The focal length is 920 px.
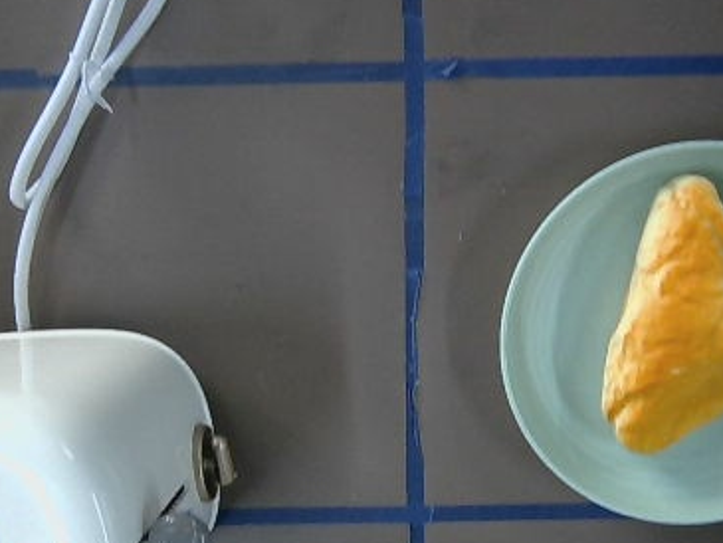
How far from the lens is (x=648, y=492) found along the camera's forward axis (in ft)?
1.570

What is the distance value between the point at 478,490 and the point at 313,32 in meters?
0.256

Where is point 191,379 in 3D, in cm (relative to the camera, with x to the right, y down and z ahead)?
(-8.8, 5.6, 47.8)

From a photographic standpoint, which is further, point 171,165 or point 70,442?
point 171,165

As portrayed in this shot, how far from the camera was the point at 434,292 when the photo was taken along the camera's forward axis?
488mm

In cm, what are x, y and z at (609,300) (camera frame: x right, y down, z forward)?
(12.9, 1.5, 47.8)

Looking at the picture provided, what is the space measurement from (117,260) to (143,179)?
0.045 m

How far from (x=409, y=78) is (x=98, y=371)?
210mm

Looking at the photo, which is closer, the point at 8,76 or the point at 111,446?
the point at 111,446

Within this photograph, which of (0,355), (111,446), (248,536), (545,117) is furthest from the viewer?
(248,536)

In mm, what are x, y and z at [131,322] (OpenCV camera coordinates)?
(-122, 27, 496)

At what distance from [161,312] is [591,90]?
25.1 centimetres

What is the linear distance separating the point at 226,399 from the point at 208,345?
0.031m

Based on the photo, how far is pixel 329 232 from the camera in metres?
0.487

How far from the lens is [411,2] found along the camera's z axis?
0.472 m

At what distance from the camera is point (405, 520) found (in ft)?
1.646

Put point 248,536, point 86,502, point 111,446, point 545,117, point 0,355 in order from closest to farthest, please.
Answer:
point 86,502, point 111,446, point 0,355, point 545,117, point 248,536

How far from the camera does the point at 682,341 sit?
17.15 inches

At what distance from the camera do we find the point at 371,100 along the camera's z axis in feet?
1.569

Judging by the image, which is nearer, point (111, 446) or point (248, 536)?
point (111, 446)

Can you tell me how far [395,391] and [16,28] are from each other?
266 mm

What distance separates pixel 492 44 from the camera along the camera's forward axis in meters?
0.473

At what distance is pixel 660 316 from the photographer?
0.438 meters
